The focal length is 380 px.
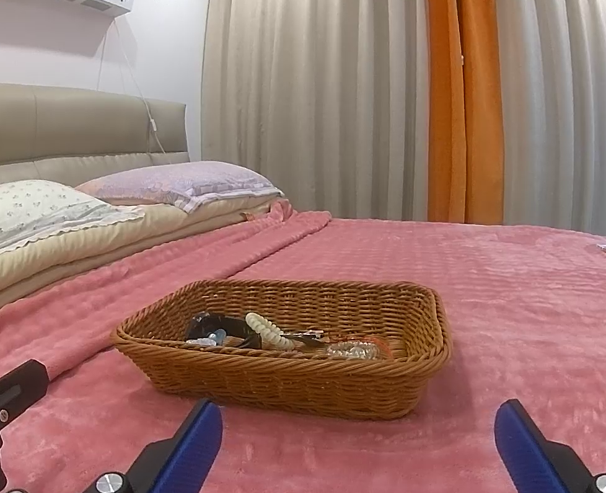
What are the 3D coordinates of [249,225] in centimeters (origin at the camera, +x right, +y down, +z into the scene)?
(-16.7, -6.8, 118.5)

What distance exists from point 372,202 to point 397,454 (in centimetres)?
193.0

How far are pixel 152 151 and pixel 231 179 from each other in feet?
1.962

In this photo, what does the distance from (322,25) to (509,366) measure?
2.223 metres

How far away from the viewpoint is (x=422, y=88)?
6.166 ft

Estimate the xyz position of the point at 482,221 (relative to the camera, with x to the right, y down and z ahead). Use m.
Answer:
(0.967, -0.162, 1.924)

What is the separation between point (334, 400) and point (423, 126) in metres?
1.925

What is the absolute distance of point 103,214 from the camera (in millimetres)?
719

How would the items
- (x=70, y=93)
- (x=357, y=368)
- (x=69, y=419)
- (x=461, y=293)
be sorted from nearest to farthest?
1. (x=357, y=368)
2. (x=69, y=419)
3. (x=461, y=293)
4. (x=70, y=93)

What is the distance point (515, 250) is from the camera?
87.2cm

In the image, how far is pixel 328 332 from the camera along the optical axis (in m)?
0.408

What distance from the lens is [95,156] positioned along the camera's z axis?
1300mm

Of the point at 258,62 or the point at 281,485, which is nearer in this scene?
the point at 281,485

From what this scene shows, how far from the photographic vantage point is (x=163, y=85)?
190.2 cm

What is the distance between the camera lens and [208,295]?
0.453m

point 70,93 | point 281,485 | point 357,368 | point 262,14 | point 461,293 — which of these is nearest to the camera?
point 281,485

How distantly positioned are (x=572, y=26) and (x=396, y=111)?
125.2 centimetres

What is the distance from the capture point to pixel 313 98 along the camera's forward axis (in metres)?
2.091

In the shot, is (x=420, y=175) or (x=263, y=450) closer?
(x=263, y=450)

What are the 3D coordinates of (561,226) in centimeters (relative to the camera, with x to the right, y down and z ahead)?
(139.7, -15.9, 175.5)

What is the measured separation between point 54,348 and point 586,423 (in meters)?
0.553

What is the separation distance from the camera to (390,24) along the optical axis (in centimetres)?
185.9

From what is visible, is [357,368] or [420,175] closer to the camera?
[357,368]
